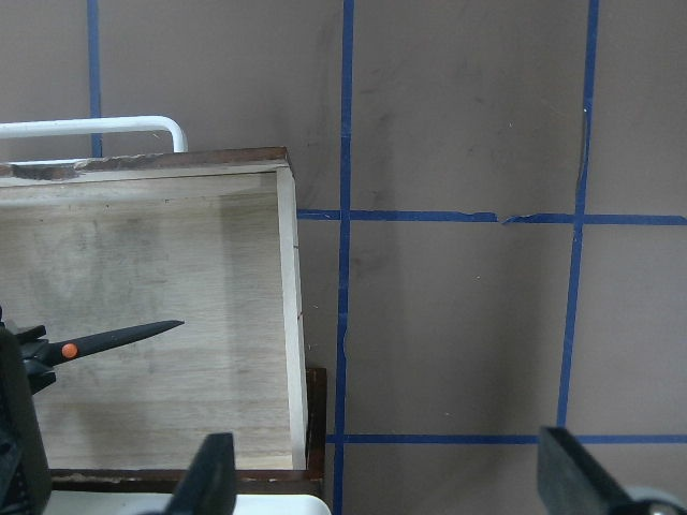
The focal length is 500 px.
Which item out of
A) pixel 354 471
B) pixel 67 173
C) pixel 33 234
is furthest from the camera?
pixel 354 471

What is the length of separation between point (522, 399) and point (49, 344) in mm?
444

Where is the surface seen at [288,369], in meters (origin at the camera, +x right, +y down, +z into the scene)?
(-0.041, 0.079, 0.355)

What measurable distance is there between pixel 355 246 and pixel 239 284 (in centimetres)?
15.0

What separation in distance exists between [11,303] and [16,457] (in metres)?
0.19

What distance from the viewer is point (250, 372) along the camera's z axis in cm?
38.8

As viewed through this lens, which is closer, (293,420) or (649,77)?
(293,420)

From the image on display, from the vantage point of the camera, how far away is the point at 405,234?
0.50m

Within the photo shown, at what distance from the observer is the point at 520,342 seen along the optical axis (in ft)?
1.71

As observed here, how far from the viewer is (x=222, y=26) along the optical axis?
1.526 feet

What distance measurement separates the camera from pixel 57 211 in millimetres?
382

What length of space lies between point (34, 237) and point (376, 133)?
306 mm

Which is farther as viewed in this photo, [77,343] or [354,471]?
[354,471]

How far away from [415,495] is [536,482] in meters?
0.13

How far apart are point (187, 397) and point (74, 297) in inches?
4.55

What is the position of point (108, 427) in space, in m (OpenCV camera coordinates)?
(-0.183, 0.131, 0.385)

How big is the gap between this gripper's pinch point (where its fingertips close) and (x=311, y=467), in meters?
0.19

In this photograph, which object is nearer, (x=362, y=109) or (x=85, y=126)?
(x=85, y=126)

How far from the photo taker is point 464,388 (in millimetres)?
527

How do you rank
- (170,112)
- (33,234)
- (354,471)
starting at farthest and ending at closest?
1. (354,471)
2. (170,112)
3. (33,234)

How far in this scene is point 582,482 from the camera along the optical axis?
0.385 feet

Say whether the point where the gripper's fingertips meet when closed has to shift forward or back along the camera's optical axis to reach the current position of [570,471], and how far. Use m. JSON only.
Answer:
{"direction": "back", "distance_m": 0.037}

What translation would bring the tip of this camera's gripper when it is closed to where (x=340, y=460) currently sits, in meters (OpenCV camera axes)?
(-0.017, 0.159, 0.376)

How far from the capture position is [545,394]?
530mm

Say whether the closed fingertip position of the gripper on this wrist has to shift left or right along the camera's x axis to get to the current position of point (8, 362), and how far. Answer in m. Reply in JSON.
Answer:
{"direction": "left", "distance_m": 0.167}

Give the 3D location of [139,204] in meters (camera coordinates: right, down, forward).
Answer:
(-0.159, -0.042, 0.385)

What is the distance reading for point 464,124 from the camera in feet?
1.59
